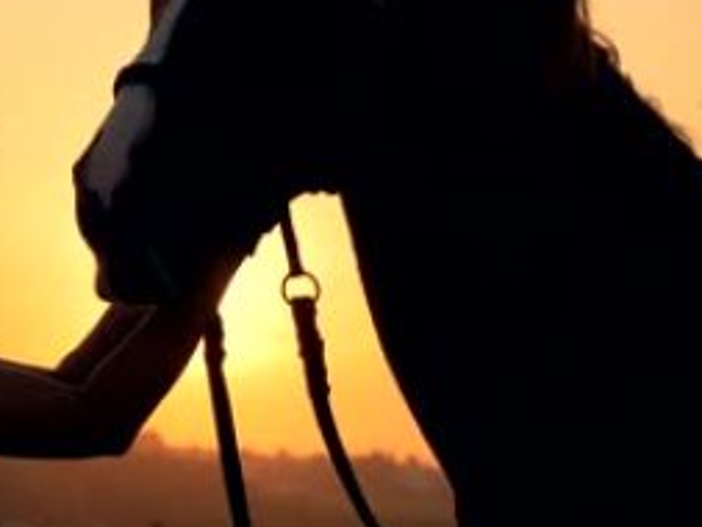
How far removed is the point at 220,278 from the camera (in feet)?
11.1

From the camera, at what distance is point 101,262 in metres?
3.11

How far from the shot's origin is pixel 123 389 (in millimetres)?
3488

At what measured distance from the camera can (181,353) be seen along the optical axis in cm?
350

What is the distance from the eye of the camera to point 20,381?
3.45 metres

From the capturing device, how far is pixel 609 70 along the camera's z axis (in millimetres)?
3404

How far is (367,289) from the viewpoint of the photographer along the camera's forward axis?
3398mm

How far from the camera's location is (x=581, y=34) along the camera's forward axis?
131 inches

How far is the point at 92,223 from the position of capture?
120 inches
